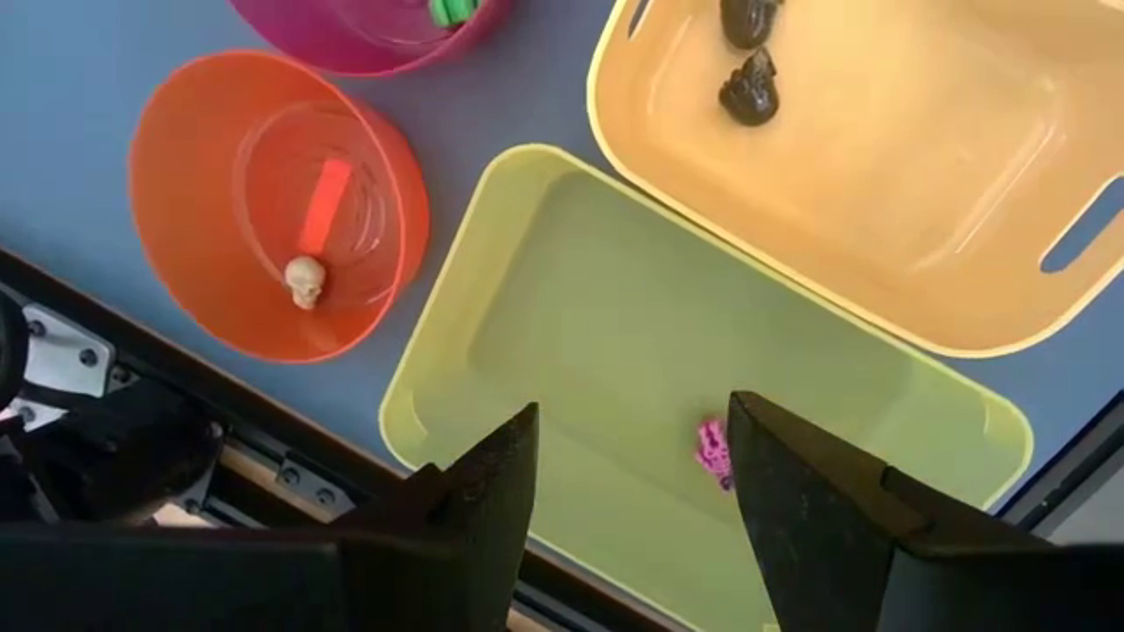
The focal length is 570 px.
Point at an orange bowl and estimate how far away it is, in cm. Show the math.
Location: (280, 201)
Edges: (195, 317), (343, 95)
Size in pixels = sqrt((343 - 195)^2 + (317 - 95)^2) = 267 px
Actual size: about 11.3 cm
Depth = focal length * actual size / size in pixels = 570 * 11.3 / 267 = 24.1 cm
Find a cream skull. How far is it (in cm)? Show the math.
Location: (306, 278)
Edges: (305, 257), (305, 309)
Size in pixels = 309 - 257 = 52 px
Actual size: about 2.5 cm
Depth = focal length * actual size / size in pixels = 570 * 2.5 / 52 = 27.4 cm
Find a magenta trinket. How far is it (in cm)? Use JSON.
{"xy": [713, 452], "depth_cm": 24.9}
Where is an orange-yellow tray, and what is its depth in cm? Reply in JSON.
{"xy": [914, 176], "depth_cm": 20.8}
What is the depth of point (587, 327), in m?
0.25
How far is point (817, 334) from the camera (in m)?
0.23
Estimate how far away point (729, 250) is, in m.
0.17
